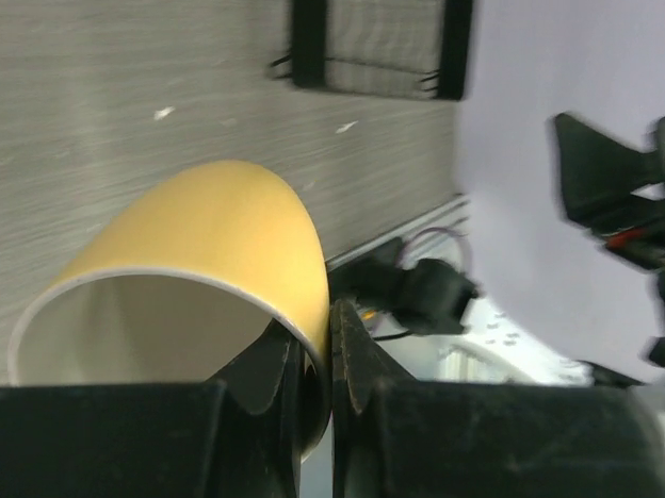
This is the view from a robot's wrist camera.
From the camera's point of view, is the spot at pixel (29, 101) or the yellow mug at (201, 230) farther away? The spot at pixel (29, 101)
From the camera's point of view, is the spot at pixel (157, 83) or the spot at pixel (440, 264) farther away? The spot at pixel (440, 264)
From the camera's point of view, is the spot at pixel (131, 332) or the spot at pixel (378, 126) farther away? The spot at pixel (378, 126)
